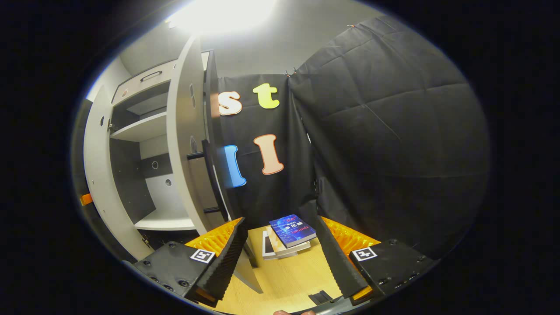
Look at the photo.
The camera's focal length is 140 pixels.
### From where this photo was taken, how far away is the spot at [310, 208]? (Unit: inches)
40.6 in

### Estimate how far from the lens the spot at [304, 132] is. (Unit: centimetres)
100.7 cm

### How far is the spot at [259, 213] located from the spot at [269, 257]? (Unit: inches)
17.9 in

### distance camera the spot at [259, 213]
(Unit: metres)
0.961 m

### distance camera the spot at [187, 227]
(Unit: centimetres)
33.1 cm

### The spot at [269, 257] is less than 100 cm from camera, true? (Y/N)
Y

